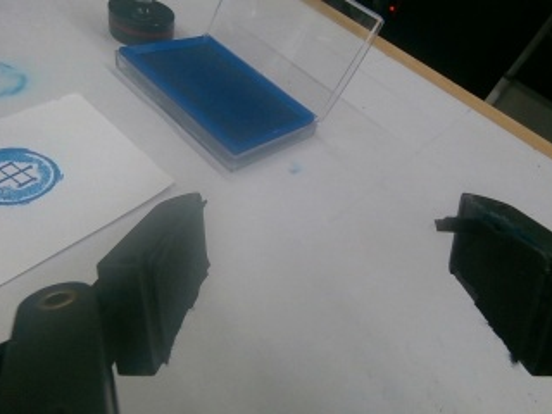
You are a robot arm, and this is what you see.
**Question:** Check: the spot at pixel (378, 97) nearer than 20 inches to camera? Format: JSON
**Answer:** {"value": true}

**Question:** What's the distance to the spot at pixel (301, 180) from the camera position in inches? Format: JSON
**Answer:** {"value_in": 10.2}

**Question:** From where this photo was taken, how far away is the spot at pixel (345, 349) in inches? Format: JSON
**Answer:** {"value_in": 7.2}

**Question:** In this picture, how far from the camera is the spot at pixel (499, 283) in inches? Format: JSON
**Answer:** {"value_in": 3.1}

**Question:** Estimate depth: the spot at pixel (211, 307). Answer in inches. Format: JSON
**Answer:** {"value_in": 7.1}

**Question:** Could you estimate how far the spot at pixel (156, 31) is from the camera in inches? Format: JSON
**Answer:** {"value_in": 12.4}

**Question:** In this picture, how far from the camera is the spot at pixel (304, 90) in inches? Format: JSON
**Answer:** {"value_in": 12.2}

